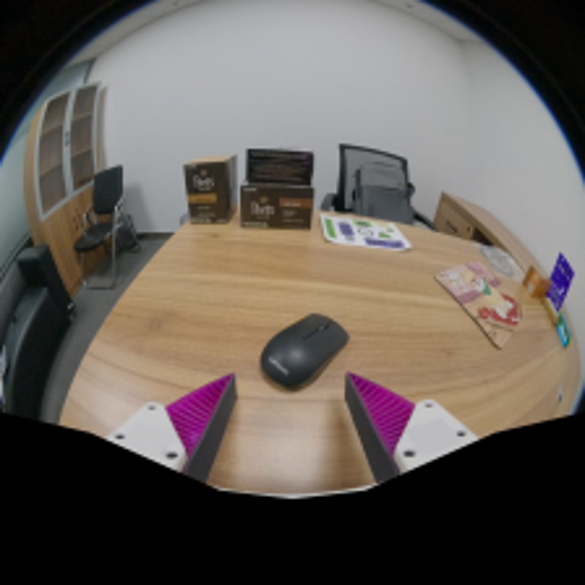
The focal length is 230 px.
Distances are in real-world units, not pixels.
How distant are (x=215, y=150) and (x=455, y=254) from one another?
63.67 inches

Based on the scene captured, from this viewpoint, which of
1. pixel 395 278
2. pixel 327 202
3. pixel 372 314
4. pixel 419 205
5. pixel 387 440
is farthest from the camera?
pixel 419 205

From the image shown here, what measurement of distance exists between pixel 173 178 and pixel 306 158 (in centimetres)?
161.8

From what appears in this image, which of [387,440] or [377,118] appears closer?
[387,440]

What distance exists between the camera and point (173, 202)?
1.62 metres

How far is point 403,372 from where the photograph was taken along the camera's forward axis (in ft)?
0.77

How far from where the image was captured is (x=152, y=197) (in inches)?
61.96

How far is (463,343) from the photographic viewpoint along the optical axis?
0.872ft

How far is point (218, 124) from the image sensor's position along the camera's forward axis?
1223 mm

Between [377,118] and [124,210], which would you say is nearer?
[377,118]

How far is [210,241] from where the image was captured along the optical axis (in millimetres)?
422

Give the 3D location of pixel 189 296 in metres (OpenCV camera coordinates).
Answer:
(-0.149, 0.007, 0.307)

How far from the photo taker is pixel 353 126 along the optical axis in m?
1.21

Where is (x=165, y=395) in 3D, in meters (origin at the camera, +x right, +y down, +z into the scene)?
(-0.134, 0.109, 0.194)

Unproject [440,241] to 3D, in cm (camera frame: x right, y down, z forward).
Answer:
(39.7, -13.5, 51.3)

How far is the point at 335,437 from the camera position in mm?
180

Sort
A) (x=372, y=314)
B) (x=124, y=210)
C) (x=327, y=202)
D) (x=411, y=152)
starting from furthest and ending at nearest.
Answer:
(x=124, y=210)
(x=411, y=152)
(x=327, y=202)
(x=372, y=314)

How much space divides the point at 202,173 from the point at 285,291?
306 mm

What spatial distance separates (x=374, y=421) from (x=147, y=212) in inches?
87.06

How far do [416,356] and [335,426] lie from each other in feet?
0.46

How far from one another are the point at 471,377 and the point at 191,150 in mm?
1910

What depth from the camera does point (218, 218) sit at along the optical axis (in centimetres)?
47.0

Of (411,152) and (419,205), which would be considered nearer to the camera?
(411,152)
